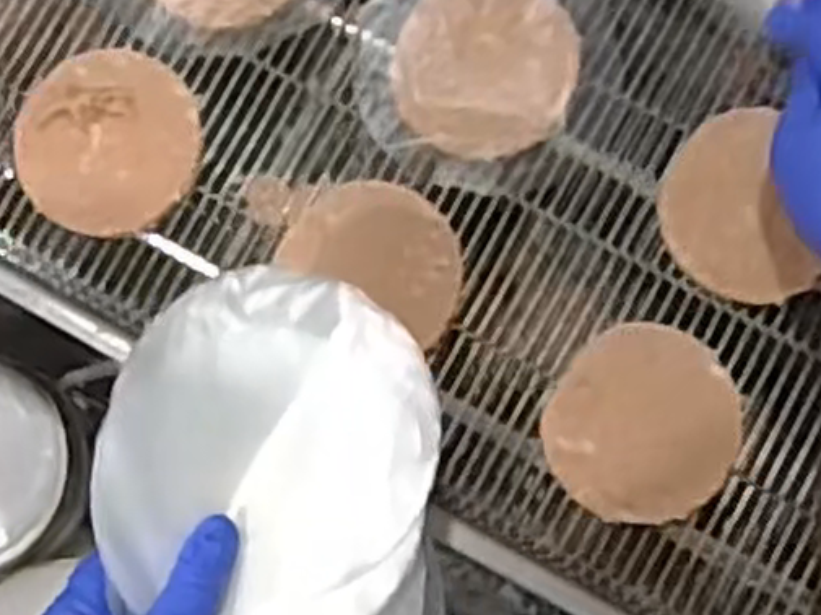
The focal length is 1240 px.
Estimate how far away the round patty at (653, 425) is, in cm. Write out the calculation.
Opposite edges: (538, 424), (743, 424)
True size ≈ 8.9 cm
Size in the image = 743 − 538 = 205 px
Depth = focal length × true size / size in the image = 1240 × 8.9 / 205 = 53.8 cm
